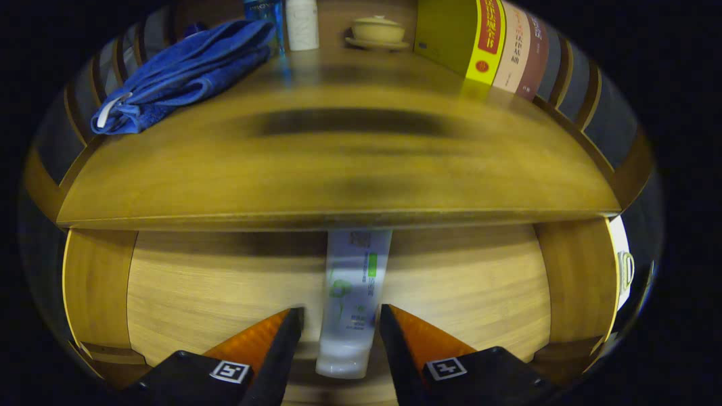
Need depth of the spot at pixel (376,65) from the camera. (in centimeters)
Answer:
The distance between the lens and the spot at pixel (376,65) is 18.7 centimeters.
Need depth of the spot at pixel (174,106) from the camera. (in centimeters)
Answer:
The distance between the lens and the spot at pixel (174,106) is 11.8 centimeters.
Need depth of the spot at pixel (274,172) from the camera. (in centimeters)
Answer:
The distance between the lens and the spot at pixel (274,172) is 8.2 centimeters.
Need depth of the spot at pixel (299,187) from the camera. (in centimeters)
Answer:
The distance between the lens and the spot at pixel (299,187) is 7.9 centimeters.
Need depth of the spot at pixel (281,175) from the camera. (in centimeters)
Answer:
The distance between the lens and the spot at pixel (281,175) is 8.2 centimeters.
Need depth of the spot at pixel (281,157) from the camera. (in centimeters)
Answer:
The distance between the lens and the spot at pixel (281,157) is 8.8 centimeters.
